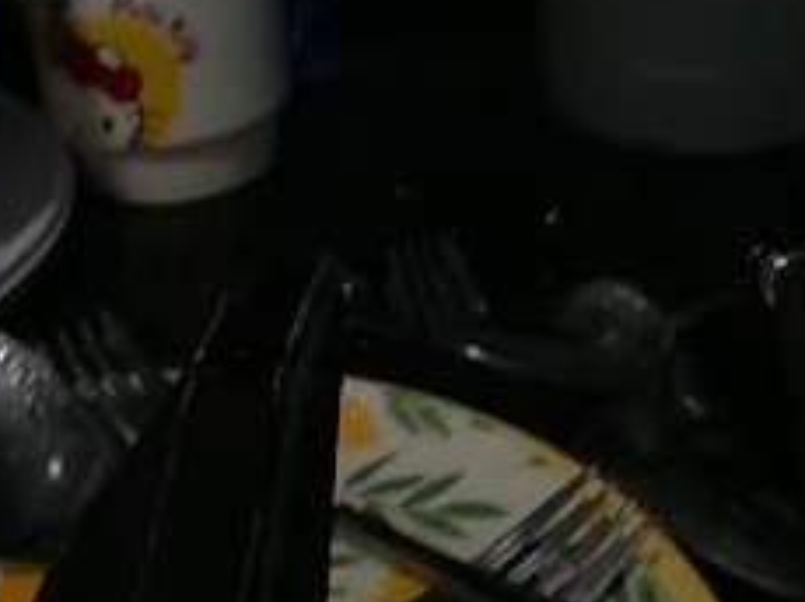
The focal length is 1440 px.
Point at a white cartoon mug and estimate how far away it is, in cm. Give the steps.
Pixel: (159, 29)
Edges: (41, 59), (286, 43)
Apparent span = √((286 - 41)² + (59 - 43)²) = 246 px
True span ≈ 7.3 cm
Depth = focal length · true span / apparent span = 1440 · 7.3 / 246 = 42.7 cm
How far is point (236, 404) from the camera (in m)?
0.084
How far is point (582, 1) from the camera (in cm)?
45.8
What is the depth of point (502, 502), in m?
0.286
